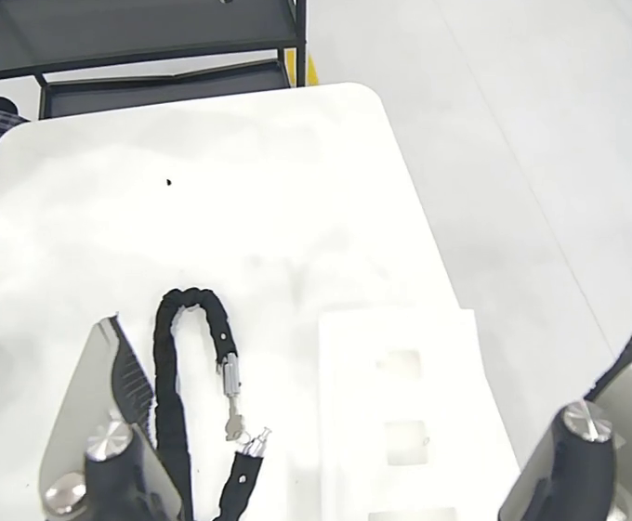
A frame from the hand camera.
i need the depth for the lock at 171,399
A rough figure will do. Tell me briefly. Along the camera's viewing axis, the lock at 171,399 is 52 centimetres out.
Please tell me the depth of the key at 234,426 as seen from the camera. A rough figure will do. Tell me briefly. The camera is separated from the key at 234,426 by 52 centimetres.
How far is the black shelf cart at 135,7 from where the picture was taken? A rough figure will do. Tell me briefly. From the viewpoint of this photo, the black shelf cart at 135,7 is 118 centimetres away.
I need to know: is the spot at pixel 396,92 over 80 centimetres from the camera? Yes.
